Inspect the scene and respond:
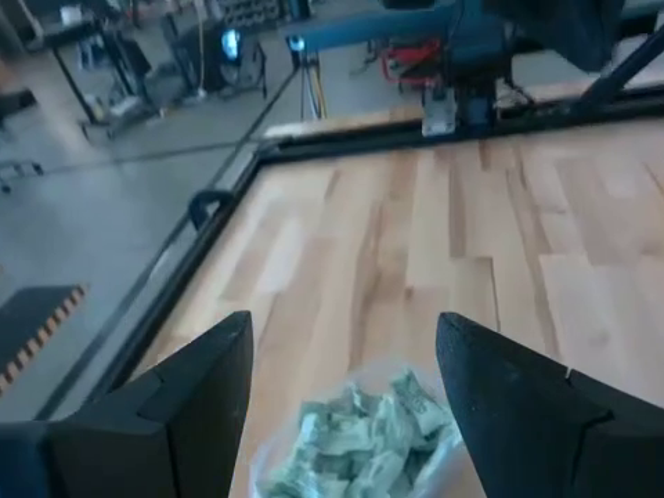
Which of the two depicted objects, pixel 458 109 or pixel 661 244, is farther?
pixel 458 109

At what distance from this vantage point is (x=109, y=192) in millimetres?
2989

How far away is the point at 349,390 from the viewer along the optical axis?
33.2 cm

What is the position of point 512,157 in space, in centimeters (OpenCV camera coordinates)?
(24.3, -12.4, 62.1)

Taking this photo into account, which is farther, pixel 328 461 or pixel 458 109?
pixel 458 109

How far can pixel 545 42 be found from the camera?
0.796 ft

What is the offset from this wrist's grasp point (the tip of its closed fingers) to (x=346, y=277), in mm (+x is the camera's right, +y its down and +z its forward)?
(12, 12, 392)

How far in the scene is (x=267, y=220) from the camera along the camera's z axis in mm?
632

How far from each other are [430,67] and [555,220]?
0.973 ft

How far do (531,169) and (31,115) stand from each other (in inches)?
197.12

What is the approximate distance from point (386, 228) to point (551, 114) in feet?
1.018

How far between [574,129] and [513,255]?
28.4cm

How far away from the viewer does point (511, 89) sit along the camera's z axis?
68.1 centimetres

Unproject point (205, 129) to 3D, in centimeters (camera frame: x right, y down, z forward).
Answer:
(-102.3, -96.3, 356.1)

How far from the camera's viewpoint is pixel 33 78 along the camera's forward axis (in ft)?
13.581

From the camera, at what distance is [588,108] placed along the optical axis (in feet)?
2.101

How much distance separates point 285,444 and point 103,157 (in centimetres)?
389.1

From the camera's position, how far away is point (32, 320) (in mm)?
2023

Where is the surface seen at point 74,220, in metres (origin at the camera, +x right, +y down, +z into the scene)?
(-1.666, -0.183, 2.785)

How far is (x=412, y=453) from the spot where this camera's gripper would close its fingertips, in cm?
21.8

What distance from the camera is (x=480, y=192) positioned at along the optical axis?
0.571 metres

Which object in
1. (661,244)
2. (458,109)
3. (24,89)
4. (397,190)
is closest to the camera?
(661,244)

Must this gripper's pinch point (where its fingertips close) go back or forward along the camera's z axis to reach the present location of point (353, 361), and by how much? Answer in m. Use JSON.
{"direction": "forward", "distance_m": 0.297}

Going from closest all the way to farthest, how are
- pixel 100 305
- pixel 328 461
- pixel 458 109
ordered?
pixel 328 461
pixel 458 109
pixel 100 305

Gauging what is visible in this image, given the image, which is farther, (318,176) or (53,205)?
(53,205)

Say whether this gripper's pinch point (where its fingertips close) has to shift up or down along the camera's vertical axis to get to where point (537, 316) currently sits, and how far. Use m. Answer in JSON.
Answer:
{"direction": "down", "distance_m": 0.039}

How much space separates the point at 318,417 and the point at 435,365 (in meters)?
0.127
